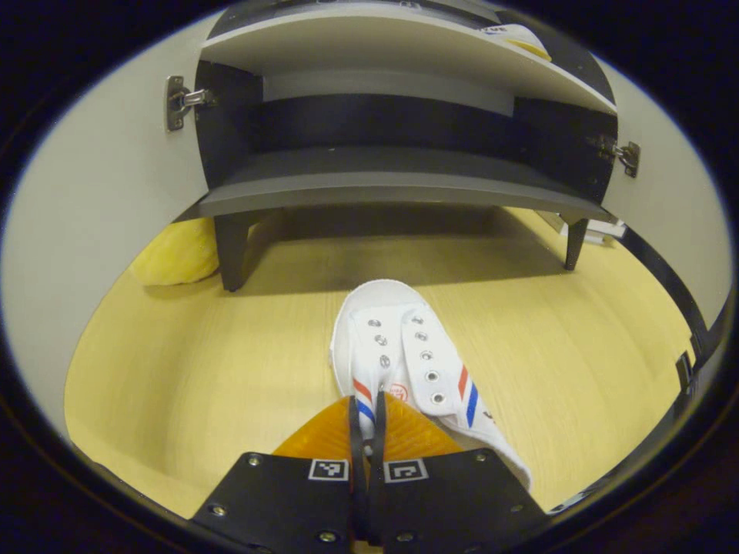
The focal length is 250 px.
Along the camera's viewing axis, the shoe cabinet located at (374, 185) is 6.5 in out.
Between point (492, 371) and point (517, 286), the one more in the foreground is point (492, 371).
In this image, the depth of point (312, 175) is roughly 7.4 in.
